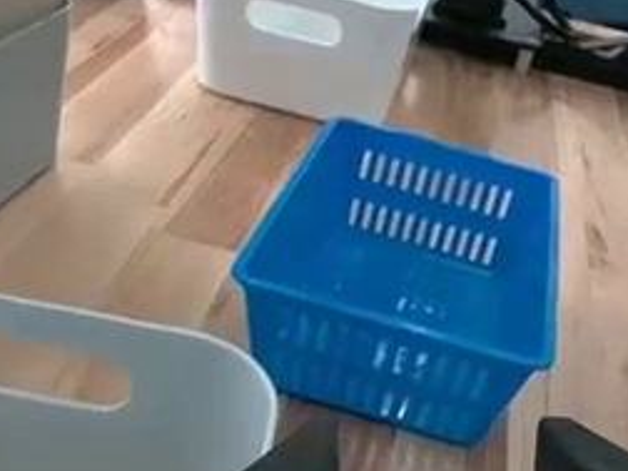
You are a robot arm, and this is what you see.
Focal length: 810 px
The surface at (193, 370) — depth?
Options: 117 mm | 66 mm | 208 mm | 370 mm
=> 208 mm
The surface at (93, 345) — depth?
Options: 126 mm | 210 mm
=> 210 mm
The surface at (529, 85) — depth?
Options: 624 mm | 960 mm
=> 624 mm
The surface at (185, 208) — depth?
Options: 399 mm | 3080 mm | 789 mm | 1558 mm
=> 399 mm
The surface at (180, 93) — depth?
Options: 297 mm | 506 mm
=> 506 mm
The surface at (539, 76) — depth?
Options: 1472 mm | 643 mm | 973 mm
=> 643 mm
